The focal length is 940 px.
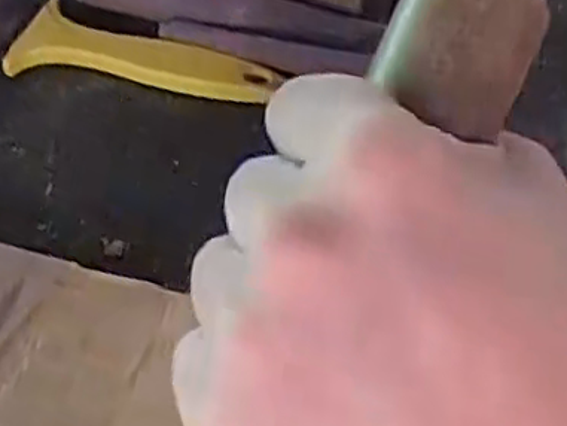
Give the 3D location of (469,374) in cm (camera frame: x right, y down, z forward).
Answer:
(3.4, 3.0, 17.5)

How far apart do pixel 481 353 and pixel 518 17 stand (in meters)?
0.07

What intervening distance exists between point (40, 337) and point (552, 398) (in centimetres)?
16.1

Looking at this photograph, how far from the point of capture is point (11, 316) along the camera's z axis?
0.29m

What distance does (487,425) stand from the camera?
6.92 inches

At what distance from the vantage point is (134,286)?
0.30 m

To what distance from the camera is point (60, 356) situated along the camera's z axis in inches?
10.97

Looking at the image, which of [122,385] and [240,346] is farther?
[122,385]

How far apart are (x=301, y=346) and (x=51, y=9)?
267mm

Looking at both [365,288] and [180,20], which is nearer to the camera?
[365,288]

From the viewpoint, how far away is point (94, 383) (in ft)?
0.89

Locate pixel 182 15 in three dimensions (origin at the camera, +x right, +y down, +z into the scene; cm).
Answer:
(-4.1, -8.0, 37.7)

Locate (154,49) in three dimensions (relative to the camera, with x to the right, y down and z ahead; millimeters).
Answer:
(-52, -65, 373)

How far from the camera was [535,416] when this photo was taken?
17.8 cm

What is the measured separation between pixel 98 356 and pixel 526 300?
0.14 meters

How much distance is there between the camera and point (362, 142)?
17.3 centimetres

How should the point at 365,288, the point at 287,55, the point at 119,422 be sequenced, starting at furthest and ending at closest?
the point at 287,55, the point at 119,422, the point at 365,288

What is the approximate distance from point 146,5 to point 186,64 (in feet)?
0.12

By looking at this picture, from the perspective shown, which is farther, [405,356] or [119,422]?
[119,422]

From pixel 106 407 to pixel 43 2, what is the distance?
0.662ft

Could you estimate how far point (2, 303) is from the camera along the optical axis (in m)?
0.29

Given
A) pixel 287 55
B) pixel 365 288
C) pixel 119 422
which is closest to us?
pixel 365 288

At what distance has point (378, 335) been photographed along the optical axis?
0.558ft
